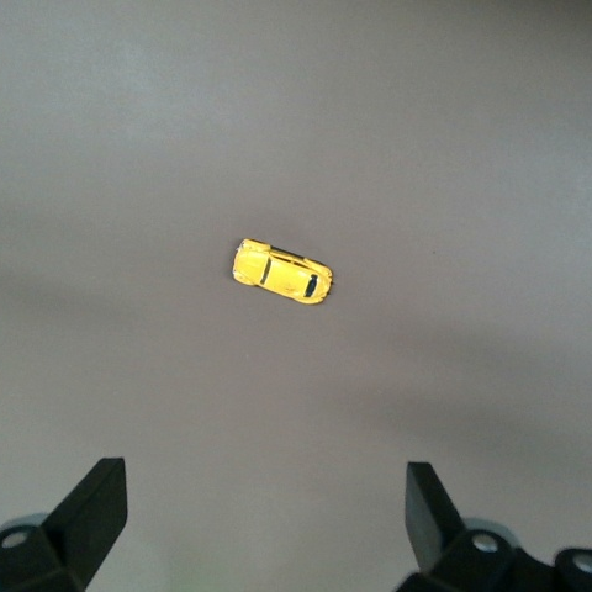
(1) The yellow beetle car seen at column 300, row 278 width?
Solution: 46 millimetres
